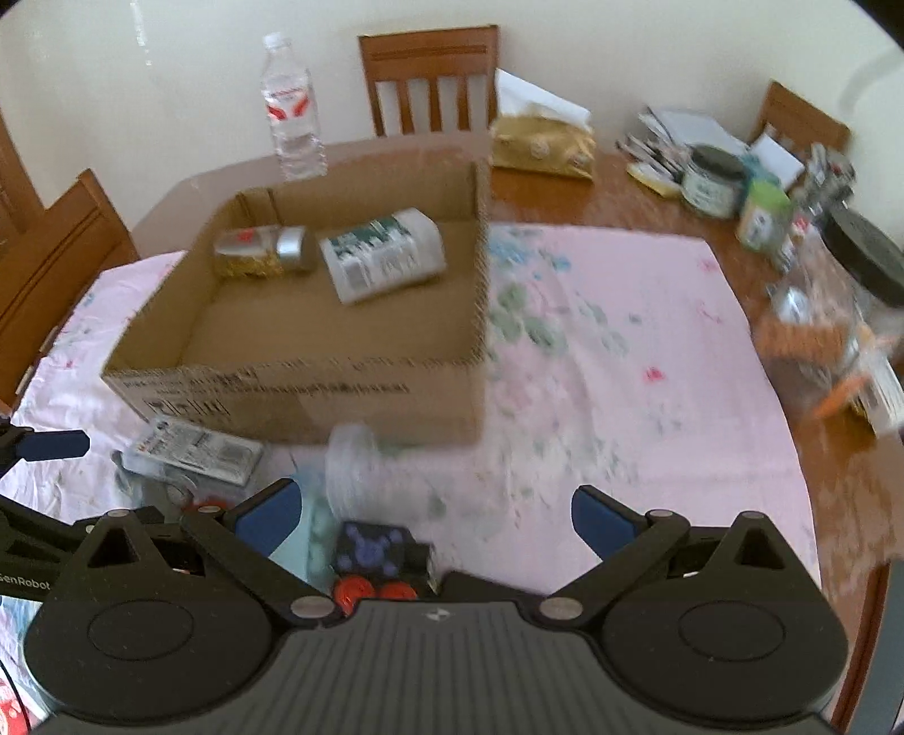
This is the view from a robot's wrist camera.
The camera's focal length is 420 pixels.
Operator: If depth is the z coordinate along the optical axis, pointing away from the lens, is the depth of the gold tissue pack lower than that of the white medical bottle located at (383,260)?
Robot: no
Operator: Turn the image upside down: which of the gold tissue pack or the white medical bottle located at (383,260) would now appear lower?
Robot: the gold tissue pack
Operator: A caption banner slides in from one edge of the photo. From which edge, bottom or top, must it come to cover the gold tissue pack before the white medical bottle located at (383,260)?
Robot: top
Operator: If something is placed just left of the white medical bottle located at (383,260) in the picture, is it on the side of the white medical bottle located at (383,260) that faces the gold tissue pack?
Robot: no
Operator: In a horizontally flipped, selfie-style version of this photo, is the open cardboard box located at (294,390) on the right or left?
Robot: right
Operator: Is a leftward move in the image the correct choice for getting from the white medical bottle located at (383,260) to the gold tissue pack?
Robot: no
